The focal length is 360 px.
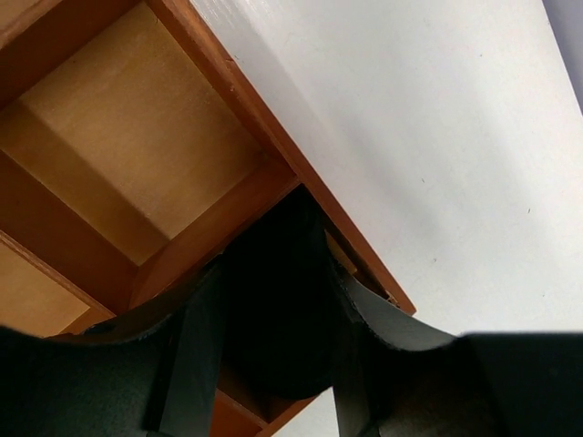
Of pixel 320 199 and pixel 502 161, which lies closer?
pixel 320 199

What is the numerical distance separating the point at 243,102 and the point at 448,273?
6.97 inches

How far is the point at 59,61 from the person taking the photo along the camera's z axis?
0.132m

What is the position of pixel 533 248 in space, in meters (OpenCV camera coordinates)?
(0.166, 0.019, 0.241)

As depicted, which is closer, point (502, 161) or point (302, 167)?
point (302, 167)

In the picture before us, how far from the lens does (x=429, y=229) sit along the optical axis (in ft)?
0.693

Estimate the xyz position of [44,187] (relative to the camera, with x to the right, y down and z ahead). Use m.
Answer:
(-0.101, -0.014, 0.145)

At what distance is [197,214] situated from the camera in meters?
0.167

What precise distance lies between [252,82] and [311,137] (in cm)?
3.7

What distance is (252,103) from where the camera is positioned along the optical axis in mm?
114

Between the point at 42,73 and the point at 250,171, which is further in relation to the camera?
the point at 250,171

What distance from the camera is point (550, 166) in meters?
0.221

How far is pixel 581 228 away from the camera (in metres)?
0.248

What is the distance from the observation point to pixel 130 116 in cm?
14.7

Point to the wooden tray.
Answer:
(260, 127)

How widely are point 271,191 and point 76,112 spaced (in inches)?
3.35

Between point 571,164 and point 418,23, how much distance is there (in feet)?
0.472

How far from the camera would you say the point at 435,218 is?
0.210 meters

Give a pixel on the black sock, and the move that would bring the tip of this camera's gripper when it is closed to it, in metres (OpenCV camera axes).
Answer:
(278, 328), offset (0.001, 0.027, -0.001)
